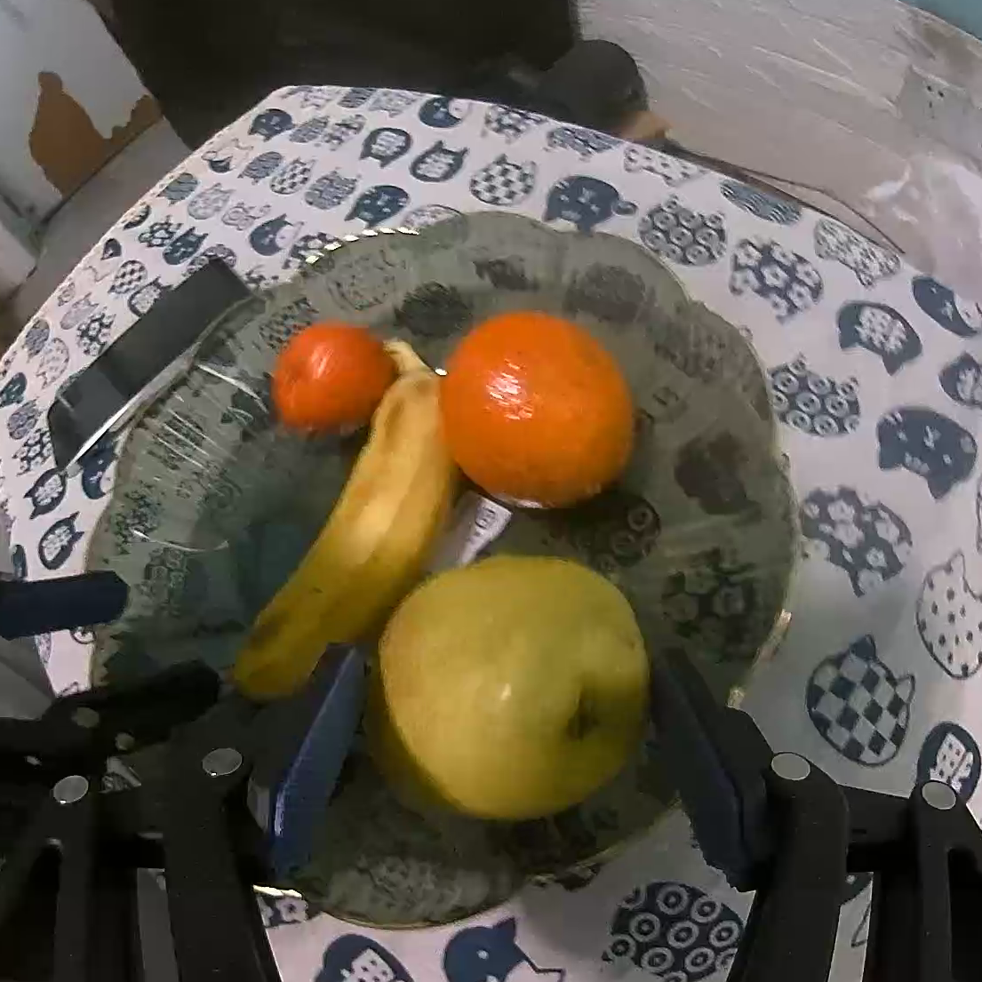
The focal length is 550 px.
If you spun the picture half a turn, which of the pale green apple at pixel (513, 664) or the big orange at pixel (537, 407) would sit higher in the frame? the pale green apple
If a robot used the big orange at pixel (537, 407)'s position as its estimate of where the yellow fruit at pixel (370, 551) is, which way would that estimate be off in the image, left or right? right
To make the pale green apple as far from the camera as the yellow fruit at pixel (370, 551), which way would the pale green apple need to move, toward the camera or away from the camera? away from the camera
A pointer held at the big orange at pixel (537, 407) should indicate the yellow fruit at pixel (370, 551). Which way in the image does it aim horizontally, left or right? left
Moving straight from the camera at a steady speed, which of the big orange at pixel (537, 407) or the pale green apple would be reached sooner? the pale green apple
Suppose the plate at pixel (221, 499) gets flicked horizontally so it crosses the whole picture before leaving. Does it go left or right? right
